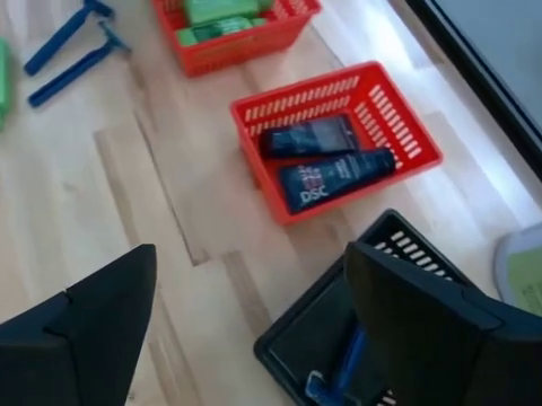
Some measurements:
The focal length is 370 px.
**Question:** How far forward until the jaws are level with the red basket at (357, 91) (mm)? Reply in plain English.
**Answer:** It's 276mm.

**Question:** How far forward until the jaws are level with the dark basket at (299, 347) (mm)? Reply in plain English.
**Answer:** It's 135mm.

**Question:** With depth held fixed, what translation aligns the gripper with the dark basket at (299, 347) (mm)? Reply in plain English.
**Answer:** Adjust 49mm right and 155mm down.

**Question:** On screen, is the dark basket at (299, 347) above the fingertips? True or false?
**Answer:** False.

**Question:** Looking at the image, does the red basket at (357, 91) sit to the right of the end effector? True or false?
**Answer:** true

